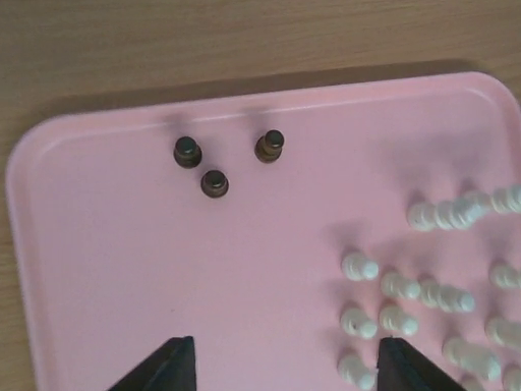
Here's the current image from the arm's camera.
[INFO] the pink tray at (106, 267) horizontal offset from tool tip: Left by 0.099 metres
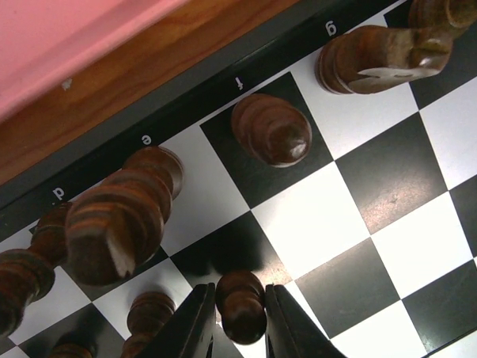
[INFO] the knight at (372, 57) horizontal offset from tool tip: Right by 0.026 metres
